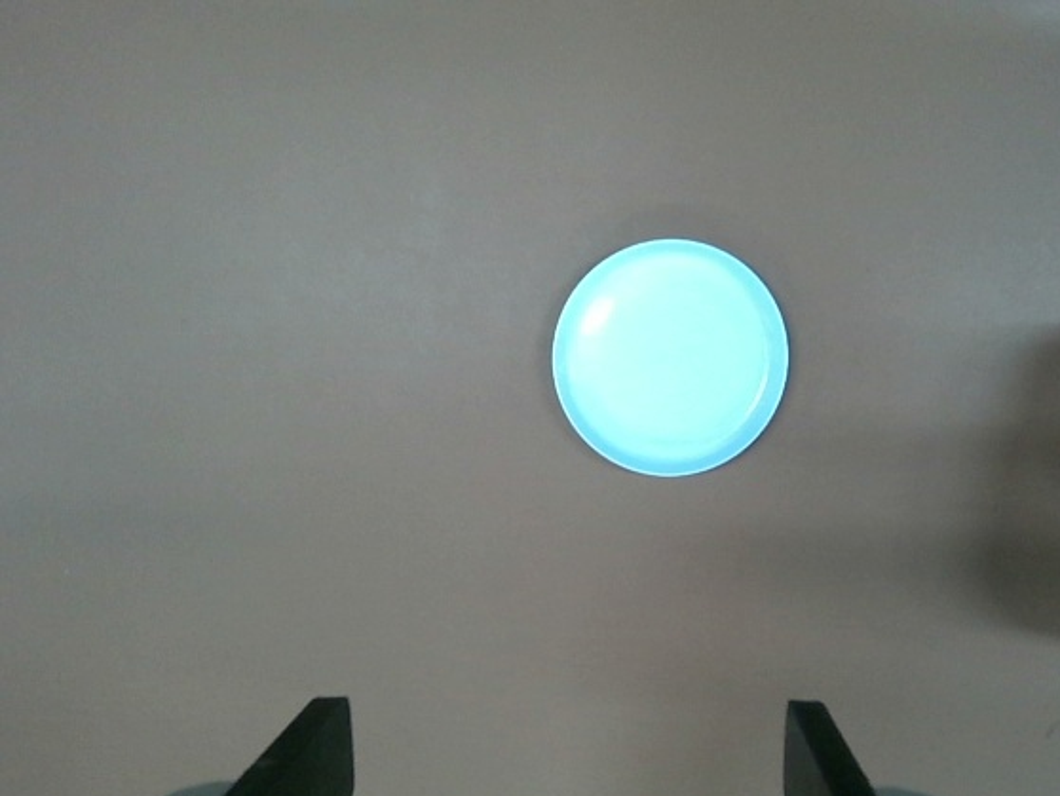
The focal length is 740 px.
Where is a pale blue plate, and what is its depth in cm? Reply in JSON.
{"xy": [669, 360], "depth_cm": 59.3}
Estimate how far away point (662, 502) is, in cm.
61.9
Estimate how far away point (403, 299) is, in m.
0.61
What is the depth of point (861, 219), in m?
0.57
